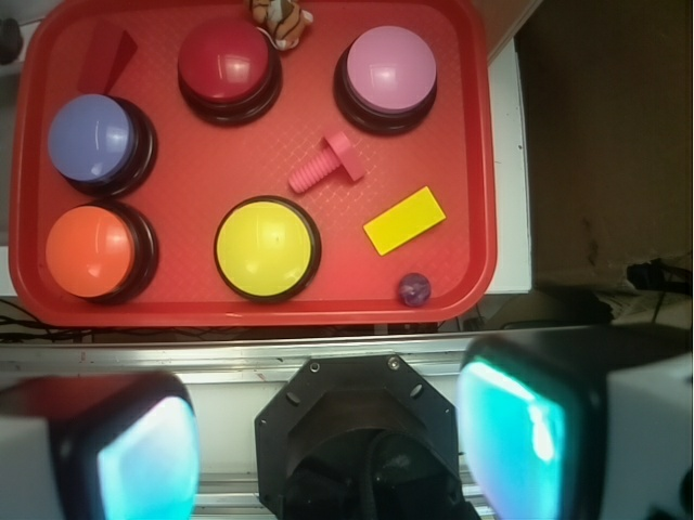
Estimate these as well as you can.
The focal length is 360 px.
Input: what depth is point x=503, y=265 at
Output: Roughly 0.308 metres
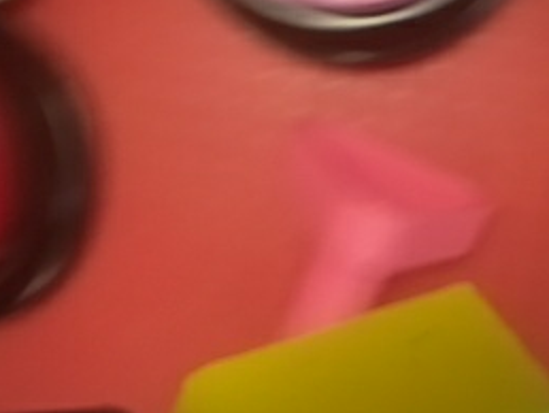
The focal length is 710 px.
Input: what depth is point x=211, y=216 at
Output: Roughly 0.188 metres
